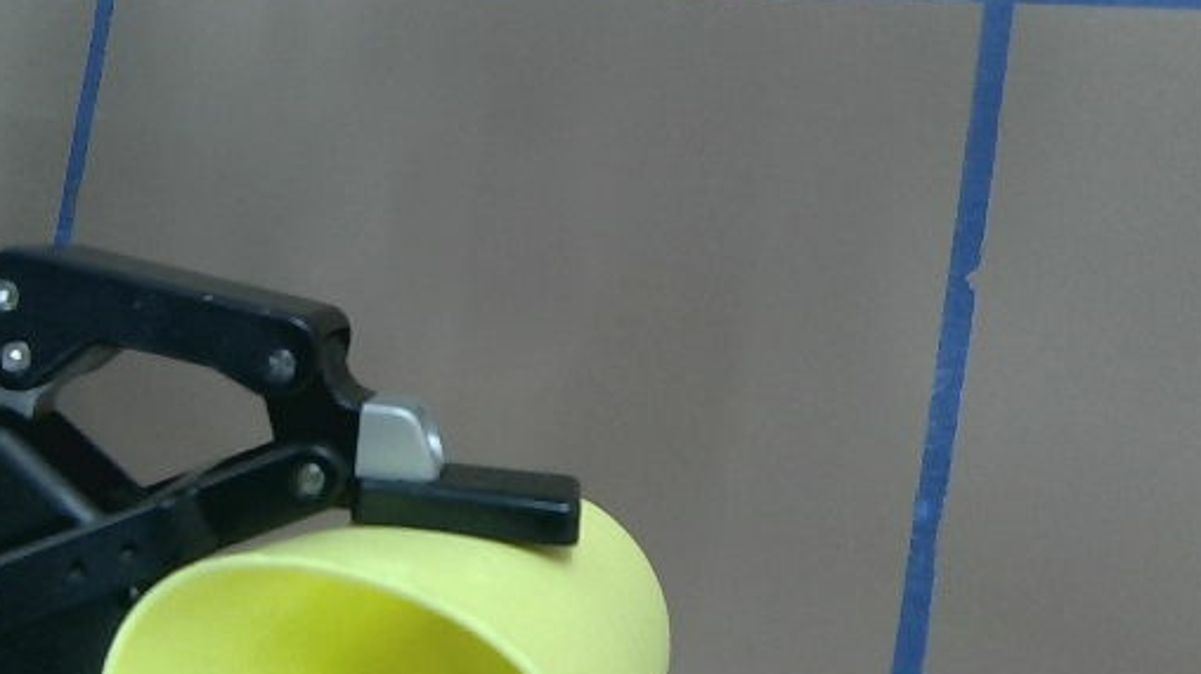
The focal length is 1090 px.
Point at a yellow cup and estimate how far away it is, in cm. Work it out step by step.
Position in the image: (343, 663)
Edges: (112, 652), (667, 652)
Size in pixels = 667 - 112 = 555 px
True size: about 9.6 cm
Distance = focal length * true size / size in pixels = 1090 * 9.6 / 555 = 18.9 cm
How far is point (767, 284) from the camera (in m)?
0.406
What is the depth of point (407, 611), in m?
0.209
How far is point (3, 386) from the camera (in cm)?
19.1
